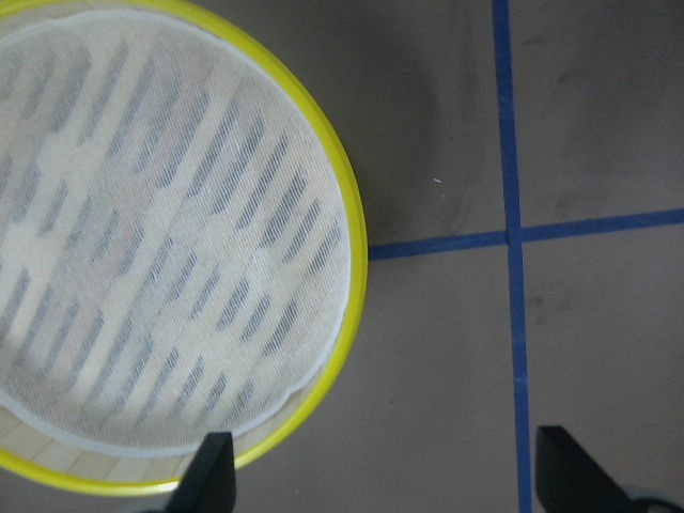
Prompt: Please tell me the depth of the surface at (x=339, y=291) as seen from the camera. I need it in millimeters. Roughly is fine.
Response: Approximately 244 millimeters.

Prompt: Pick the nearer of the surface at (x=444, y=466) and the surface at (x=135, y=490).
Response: The surface at (x=135, y=490).

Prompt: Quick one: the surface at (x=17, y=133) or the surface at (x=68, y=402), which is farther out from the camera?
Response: The surface at (x=68, y=402).

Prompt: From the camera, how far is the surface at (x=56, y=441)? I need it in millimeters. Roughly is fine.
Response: Approximately 254 millimeters.

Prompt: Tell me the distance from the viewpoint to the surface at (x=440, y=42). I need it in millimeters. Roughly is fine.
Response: Approximately 303 millimeters.

